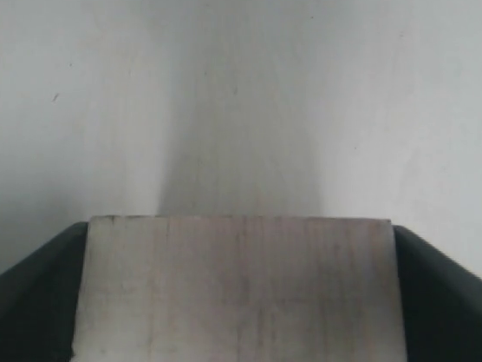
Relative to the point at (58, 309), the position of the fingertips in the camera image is higher.
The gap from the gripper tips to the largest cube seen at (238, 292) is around 2.4 centimeters.
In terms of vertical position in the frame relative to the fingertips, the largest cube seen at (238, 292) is further down.
